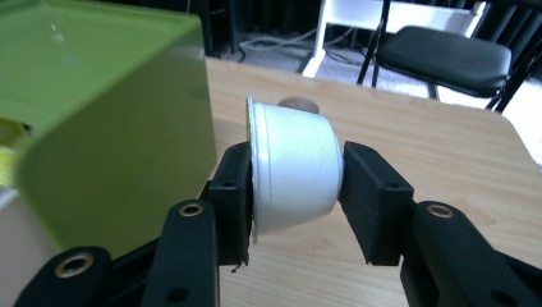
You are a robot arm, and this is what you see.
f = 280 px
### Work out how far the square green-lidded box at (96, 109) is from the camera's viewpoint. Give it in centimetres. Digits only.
10.9

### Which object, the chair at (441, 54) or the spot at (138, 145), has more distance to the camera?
chair at (441, 54)

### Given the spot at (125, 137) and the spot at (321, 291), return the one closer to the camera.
spot at (125, 137)

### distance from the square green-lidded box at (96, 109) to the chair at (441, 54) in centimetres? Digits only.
107.5

